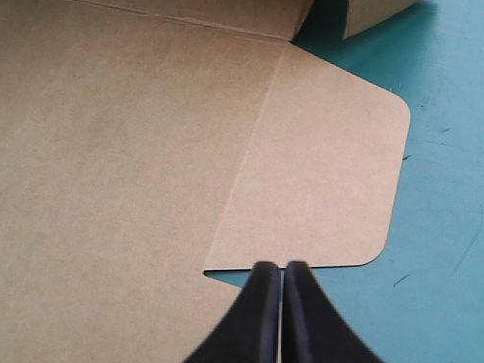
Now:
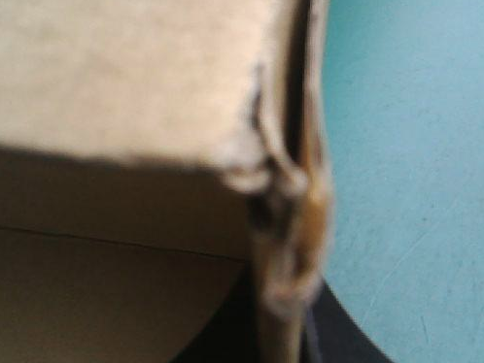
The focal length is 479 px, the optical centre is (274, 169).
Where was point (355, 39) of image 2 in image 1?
out of view
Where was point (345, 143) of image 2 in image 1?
out of view
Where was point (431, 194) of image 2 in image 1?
out of view
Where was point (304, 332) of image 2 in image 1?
on the gripper
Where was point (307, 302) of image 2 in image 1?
on the gripper
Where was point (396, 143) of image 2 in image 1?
out of view
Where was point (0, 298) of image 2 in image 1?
out of view
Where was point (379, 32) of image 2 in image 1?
out of view
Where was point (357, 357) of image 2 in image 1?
on the gripper
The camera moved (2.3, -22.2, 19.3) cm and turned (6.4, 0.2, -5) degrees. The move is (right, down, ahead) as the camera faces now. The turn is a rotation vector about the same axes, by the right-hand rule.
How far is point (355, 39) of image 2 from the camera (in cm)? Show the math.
Match in image 1: out of view, so can't triangulate
Estimated depth ≈ 32.8 cm
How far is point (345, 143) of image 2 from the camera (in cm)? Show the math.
Match in image 1: out of view, so can't triangulate
Estimated depth ≈ 28.2 cm
